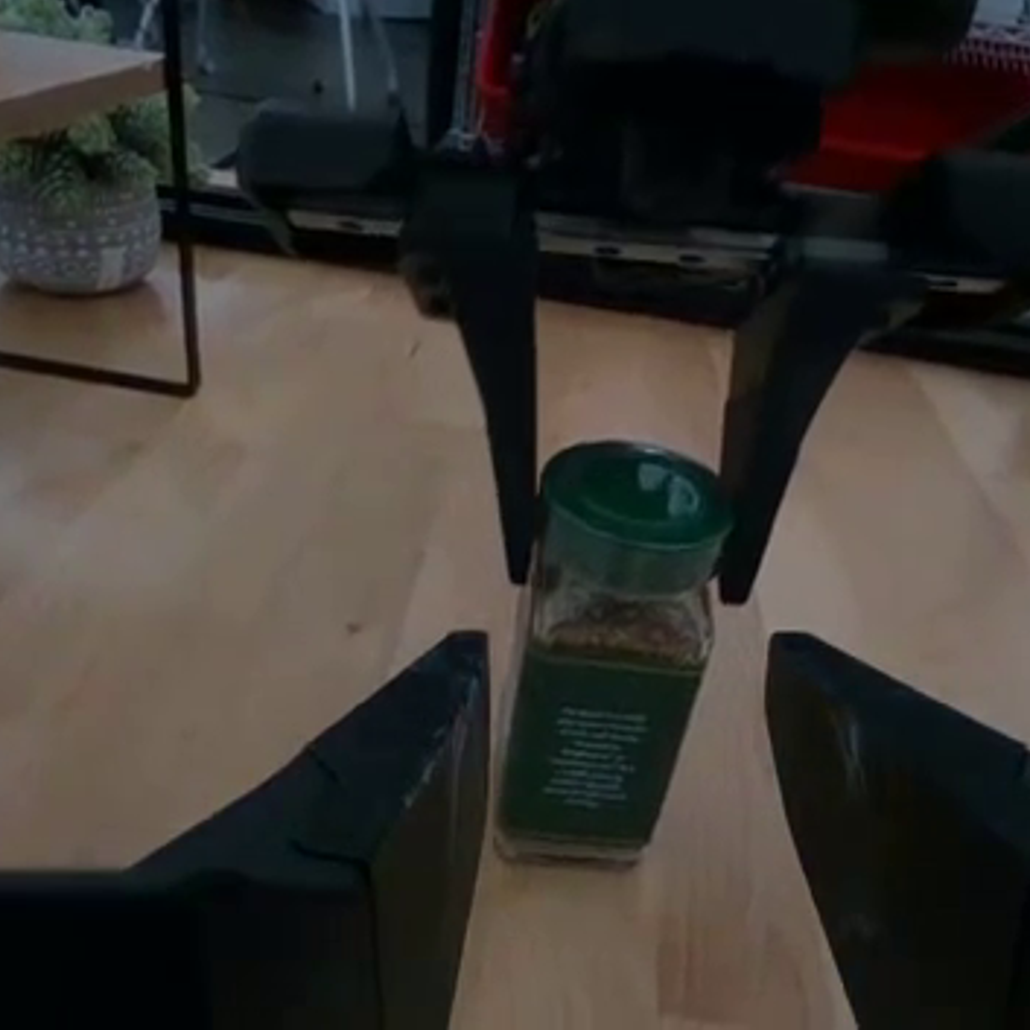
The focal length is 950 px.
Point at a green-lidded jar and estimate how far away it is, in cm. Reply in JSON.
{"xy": [634, 509], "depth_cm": 19.9}
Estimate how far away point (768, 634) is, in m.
0.34
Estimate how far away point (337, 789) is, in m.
0.07
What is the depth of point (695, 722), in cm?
30.0
